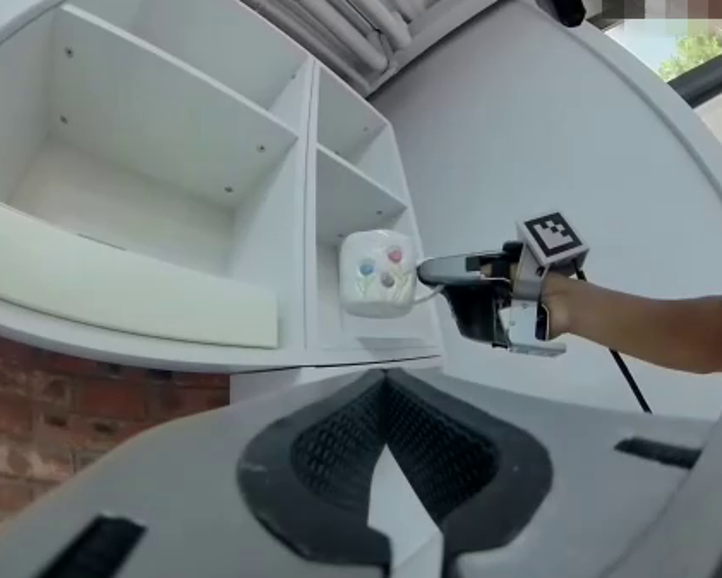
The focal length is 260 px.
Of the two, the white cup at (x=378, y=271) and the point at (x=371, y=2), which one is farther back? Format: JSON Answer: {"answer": "point at (x=371, y=2)"}
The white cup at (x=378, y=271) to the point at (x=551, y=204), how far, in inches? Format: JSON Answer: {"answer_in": 26.8}
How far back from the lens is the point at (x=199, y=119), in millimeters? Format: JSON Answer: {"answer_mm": 293}
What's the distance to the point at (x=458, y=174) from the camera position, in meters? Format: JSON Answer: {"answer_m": 0.866}
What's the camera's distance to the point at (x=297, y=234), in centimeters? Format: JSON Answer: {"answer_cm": 30.1}
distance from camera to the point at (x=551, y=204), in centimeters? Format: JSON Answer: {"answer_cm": 63.0}
